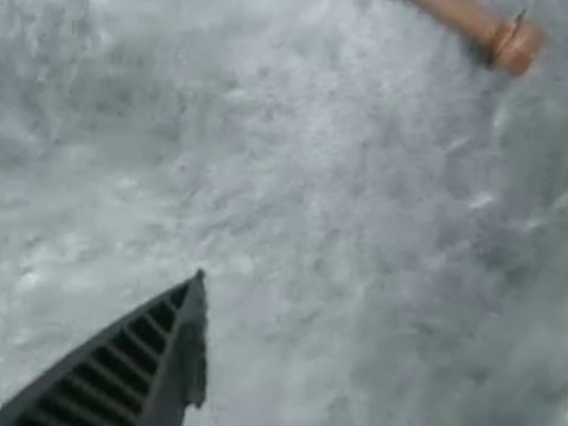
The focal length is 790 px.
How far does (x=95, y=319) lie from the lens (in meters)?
0.205

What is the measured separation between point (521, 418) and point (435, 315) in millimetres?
36

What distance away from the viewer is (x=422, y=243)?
0.227 metres

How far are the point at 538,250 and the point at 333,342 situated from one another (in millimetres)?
67

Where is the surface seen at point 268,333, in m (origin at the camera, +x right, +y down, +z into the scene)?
(-0.004, 0.032, 0.214)

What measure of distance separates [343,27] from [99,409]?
163 millimetres

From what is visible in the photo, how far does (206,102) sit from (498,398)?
11.5 cm

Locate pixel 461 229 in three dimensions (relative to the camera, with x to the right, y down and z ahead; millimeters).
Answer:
(51, 5, 230)

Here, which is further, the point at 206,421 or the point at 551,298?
the point at 551,298

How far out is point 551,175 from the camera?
0.783 ft

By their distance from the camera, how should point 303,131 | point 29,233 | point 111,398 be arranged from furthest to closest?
point 303,131
point 29,233
point 111,398

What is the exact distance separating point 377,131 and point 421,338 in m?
0.060

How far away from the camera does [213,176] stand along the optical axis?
8.55 inches

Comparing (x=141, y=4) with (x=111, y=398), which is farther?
(x=141, y=4)

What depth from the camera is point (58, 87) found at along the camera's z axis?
8.36 inches

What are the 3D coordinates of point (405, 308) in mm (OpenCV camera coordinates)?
(33, 26, 222)

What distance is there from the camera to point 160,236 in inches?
8.33

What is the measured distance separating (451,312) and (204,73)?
96mm

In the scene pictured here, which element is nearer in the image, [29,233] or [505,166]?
[29,233]

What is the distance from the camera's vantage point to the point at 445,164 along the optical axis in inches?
9.14

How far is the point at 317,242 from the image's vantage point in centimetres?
22.0

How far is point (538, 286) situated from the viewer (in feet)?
0.760

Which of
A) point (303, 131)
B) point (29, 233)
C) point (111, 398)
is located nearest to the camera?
point (111, 398)
